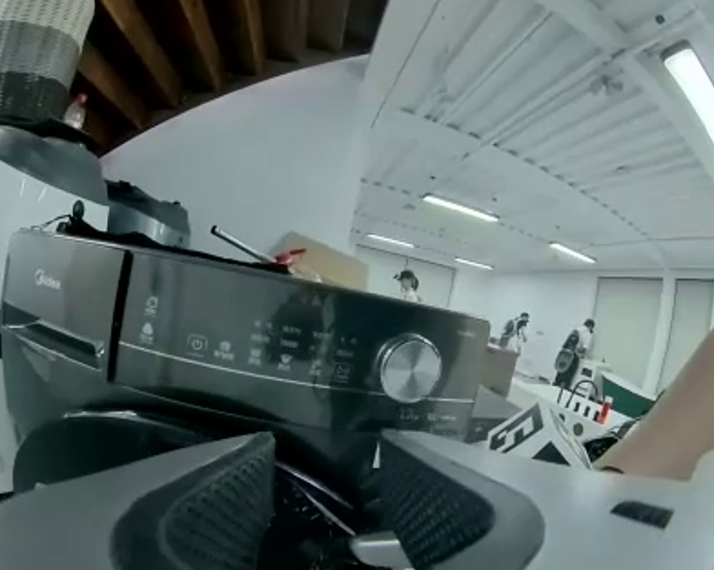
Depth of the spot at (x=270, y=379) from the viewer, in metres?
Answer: 0.230 metres.
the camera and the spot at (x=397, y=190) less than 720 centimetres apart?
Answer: Yes.
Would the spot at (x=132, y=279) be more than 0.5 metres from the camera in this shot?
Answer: No.
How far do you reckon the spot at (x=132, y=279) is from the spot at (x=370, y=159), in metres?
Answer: 3.607 metres.
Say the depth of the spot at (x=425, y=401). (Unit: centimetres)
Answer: 26.9 centimetres.
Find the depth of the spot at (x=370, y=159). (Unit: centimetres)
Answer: 340.5 centimetres.
